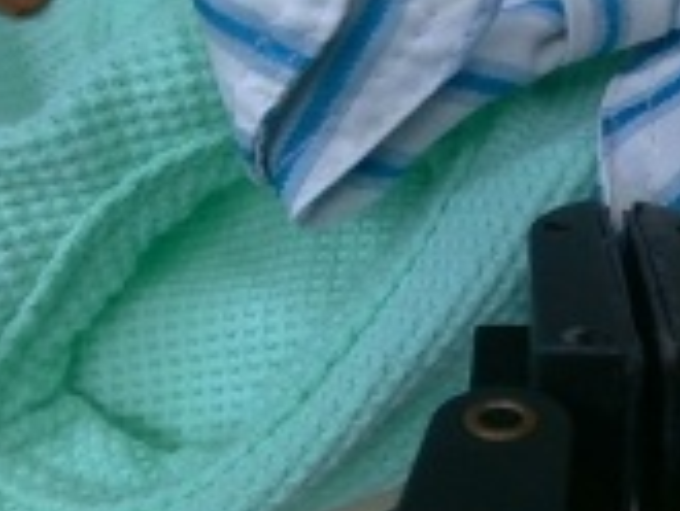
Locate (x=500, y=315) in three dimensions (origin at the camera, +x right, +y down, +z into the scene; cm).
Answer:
(1.9, 0.7, 10.3)

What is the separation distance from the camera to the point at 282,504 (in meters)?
0.100

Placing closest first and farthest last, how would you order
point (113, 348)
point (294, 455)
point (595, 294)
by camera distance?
1. point (595, 294)
2. point (294, 455)
3. point (113, 348)

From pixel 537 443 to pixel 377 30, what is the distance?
0.190 feet

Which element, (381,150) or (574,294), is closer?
(574,294)

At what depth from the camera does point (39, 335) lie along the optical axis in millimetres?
116

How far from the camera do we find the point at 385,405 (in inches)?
3.94

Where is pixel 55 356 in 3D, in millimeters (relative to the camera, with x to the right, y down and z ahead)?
(-33, 12, 118)

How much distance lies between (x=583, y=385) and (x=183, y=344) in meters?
0.059

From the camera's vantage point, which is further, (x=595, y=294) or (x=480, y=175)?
(x=480, y=175)

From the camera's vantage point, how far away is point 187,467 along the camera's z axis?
0.106 meters

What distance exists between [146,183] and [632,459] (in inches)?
2.80

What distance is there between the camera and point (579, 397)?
2.80 inches

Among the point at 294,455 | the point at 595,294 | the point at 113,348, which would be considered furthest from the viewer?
the point at 113,348

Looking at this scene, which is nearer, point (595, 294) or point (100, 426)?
point (595, 294)

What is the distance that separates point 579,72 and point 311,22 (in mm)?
39

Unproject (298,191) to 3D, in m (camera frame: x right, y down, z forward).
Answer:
(-0.004, -0.007, 0.106)

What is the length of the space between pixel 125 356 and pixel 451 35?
0.056 meters

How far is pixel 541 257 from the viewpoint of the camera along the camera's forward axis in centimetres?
8.6

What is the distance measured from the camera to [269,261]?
0.393 feet

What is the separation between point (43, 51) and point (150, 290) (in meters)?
0.048

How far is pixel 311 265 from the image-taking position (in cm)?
11.8

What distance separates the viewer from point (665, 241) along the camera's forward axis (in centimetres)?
8.4
